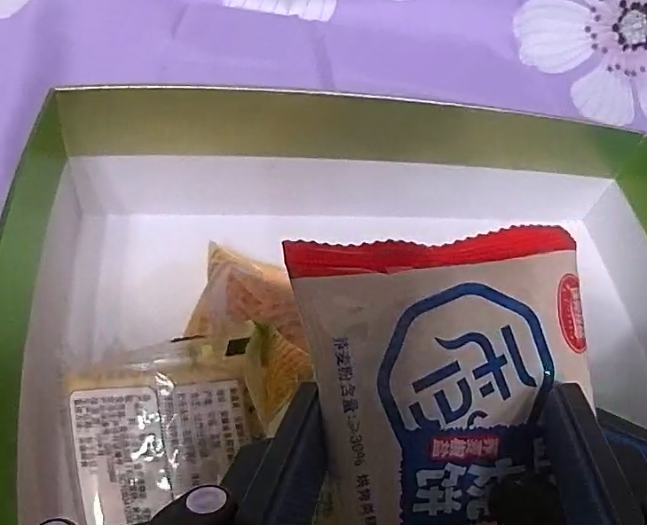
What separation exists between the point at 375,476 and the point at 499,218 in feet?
0.62

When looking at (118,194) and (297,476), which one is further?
(118,194)

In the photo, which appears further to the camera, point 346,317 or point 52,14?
point 52,14

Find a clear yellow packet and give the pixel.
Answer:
(155, 430)

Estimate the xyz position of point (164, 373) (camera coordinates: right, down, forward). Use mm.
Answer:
(-45, 30, 146)

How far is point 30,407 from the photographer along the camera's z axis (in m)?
0.15

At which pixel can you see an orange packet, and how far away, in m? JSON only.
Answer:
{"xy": [244, 288], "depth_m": 0.187}

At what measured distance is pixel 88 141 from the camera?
0.19 meters

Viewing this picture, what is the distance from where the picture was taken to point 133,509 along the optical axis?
13.3 centimetres

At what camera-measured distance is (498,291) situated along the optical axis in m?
0.12

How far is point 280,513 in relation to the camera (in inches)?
3.20

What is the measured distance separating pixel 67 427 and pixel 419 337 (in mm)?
103

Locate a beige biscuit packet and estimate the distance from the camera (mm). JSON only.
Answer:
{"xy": [448, 359], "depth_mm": 111}

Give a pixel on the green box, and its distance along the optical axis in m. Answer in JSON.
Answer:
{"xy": [4, 315], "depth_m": 0.138}

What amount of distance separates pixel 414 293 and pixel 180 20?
29.6 centimetres

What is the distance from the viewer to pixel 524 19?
1.279 ft

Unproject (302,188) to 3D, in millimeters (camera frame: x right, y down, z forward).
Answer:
(-9, -31, 232)

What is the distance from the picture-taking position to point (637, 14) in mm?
384

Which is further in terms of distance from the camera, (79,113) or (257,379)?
(79,113)

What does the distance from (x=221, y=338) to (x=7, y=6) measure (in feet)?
1.03

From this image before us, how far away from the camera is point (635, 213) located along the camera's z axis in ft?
0.78
